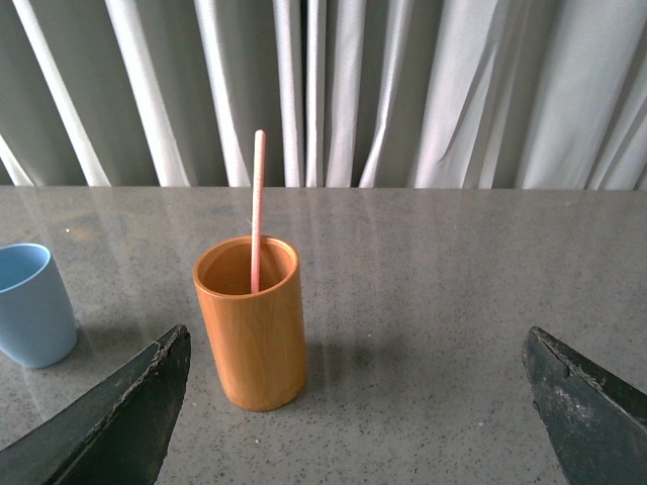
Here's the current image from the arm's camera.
nearer the camera? the point at (203, 134) or the point at (611, 57)
Tell me briefly.
The point at (611, 57), by the look of it.

How far does the point at (367, 64) lie from the point of view of this shot? Tell me briefly.
596 mm or so.

From this vantage point, how far off is the point at (523, 64)? Tell me briefly.
590 mm, roughly.

How far away does the point at (260, 278) sit from the point where this was shot? Tell me briefly.
The depth is 357 mm.

depth of the point at (612, 40)
Tell me briefly.
About 536 mm.

What depth does the camera see the point at (629, 249) at? Tell me briefly.
Somewhere near 537 mm.

What's the straight distance from the point at (612, 40) over to the point at (367, 64)? Tell me briefly.
It comes to 328 mm.

Length of the straight line joining the point at (523, 64) and the point at (611, 57)? Tell me briefly.
Roughly 108 mm.

